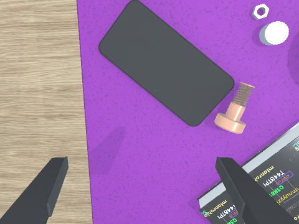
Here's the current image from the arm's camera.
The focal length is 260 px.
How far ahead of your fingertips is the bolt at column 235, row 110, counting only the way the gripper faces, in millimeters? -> 122 mm or so.
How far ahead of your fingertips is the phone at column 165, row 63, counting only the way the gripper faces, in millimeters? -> 157 mm or so.
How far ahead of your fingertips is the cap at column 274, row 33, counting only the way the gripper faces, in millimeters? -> 139 mm or so.
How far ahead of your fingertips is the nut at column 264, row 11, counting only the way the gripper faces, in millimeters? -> 157 mm or so.
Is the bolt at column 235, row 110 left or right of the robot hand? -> Right, as far as I can tell.
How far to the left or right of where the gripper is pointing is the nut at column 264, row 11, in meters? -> 0.130 m right, more or less.
